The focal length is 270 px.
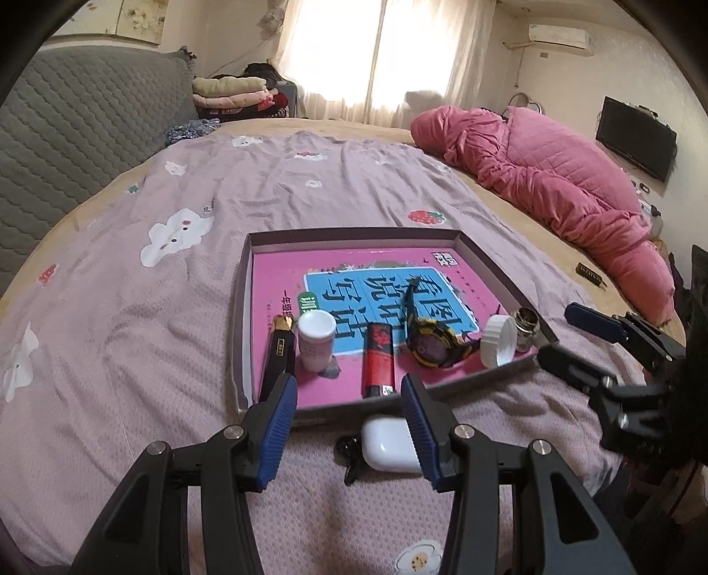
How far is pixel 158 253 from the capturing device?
0.293 metres

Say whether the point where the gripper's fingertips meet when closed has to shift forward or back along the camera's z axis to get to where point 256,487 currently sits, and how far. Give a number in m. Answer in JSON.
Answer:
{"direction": "back", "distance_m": 0.068}

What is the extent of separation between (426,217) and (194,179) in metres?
0.498

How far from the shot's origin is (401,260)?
1.124 ft

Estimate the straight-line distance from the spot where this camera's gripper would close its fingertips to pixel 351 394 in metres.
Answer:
0.076

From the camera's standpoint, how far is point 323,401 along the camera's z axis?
0.193 m

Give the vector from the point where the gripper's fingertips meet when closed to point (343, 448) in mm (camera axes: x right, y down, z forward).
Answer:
(-6, 63, 44)

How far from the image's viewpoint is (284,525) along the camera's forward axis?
0.417 ft

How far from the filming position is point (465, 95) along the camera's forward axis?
2.133m

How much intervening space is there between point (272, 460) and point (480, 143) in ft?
3.413

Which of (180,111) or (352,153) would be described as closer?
(352,153)

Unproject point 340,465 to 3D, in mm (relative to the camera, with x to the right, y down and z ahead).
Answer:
(-8, 109, 167)

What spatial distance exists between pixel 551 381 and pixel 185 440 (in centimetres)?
34.1

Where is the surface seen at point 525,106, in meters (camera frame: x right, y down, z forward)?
(1.968, -2.300, 1.933)

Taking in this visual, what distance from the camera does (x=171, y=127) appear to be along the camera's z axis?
2.899 ft

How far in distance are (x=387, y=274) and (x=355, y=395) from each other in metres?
0.163

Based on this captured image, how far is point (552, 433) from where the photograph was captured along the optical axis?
18.9cm

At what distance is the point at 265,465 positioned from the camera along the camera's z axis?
0.228 feet

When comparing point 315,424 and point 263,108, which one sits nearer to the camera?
point 315,424

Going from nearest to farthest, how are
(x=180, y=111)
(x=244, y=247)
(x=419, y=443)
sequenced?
(x=419, y=443)
(x=244, y=247)
(x=180, y=111)

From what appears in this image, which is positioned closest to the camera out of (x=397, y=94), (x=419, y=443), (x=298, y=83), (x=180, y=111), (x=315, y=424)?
(x=419, y=443)

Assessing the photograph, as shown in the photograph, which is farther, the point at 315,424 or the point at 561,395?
the point at 561,395

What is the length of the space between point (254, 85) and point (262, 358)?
73.31 inches

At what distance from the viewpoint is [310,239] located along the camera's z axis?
1.067 feet

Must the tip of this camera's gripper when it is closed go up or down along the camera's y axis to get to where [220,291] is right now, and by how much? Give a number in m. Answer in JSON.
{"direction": "up", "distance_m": 0.054}

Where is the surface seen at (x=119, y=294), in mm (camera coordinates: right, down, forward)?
(-272, -18, 232)

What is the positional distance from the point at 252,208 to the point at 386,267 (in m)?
0.256
